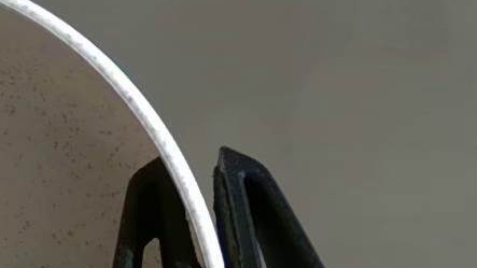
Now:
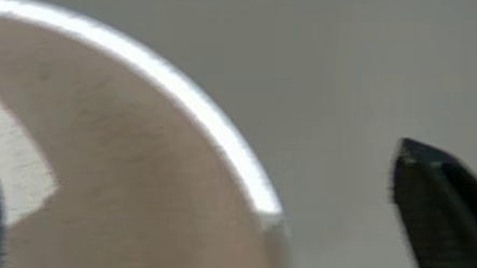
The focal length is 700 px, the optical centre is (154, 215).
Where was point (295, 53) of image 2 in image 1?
[67, 4]
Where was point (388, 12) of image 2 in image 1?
out of view
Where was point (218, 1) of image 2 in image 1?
out of view
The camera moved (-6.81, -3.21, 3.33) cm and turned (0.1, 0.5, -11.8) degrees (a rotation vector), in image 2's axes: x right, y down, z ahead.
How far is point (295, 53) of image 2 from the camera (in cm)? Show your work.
Match in image 1: (67, 4)
Lens distortion: small
Corrected for the turn = (67, 4) rotated by (-0.1, -0.5, 11.8) degrees = (106, -9)
Disparity in x = 106 - 295 = -189 px
Pixels from centre = 106 - 154 = -48 px
Depth = (focal length * move right - pixels from centre * move ahead) / disparity = (700 * (-6.81) - (-48) * 3.33) / (-189) = (-4767 - (-159.84)) / (-189) = -4607.16 / (-189) = 24.4 cm
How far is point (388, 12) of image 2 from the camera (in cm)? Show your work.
Match in image 1: out of view, so can't triangulate
Depth by eye: about 22.3 cm
